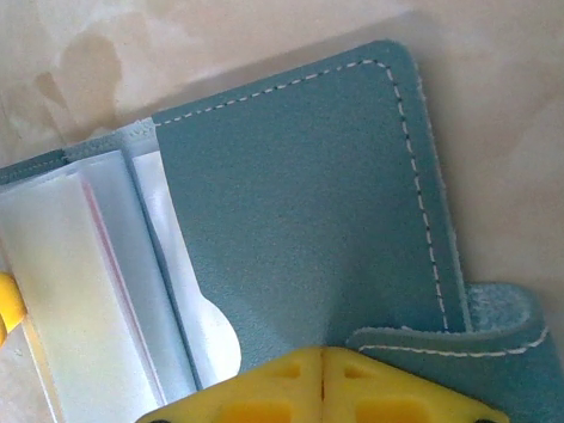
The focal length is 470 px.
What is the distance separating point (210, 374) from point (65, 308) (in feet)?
0.144

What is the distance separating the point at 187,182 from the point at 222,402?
1.82 inches

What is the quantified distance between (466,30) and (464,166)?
0.021 m

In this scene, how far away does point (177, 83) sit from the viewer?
0.105 m

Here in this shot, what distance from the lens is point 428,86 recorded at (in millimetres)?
72

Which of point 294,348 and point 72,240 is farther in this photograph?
point 72,240

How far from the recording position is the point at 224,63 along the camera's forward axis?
9.6cm

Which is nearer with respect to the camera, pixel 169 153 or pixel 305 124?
pixel 305 124

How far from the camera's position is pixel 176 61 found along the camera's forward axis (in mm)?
104

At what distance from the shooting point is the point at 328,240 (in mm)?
84

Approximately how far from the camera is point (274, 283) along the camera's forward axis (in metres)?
0.095

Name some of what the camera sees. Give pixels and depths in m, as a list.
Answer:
- small closing strap (513, 332): 0.066 m
- teal-blue wallet (298, 201): 0.086 m

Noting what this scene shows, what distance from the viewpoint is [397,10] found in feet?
0.235

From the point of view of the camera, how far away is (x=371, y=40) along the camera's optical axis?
76 mm

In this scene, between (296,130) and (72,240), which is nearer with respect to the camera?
(296,130)

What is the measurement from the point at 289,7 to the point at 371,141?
0.098 feet

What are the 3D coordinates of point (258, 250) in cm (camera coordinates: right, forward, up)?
(-0.4, 9.4, -0.8)

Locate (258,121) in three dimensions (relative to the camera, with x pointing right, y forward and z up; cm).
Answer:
(-0.4, 8.6, 1.6)
